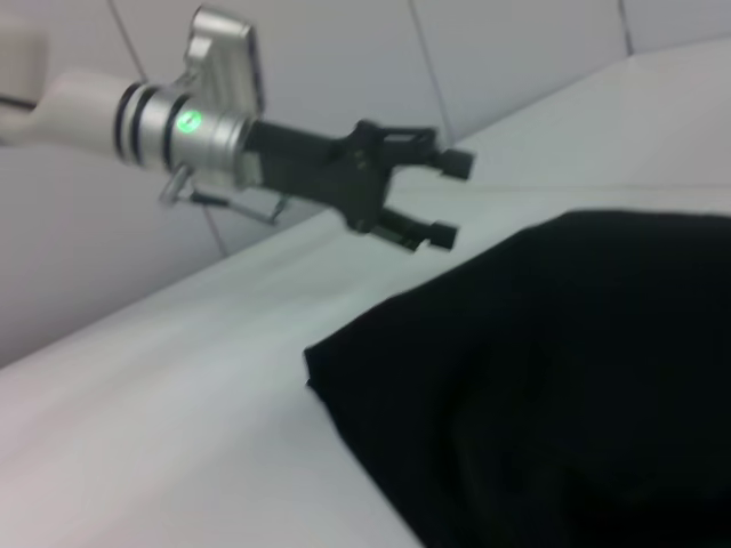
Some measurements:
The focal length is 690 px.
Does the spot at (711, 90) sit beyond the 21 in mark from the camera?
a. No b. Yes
b.
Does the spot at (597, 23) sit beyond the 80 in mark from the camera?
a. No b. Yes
a.
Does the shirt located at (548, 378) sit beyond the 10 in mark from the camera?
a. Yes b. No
a.
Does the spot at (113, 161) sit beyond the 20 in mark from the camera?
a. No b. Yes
b.
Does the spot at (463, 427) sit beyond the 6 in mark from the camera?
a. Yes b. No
a.
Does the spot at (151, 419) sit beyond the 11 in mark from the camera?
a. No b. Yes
b.
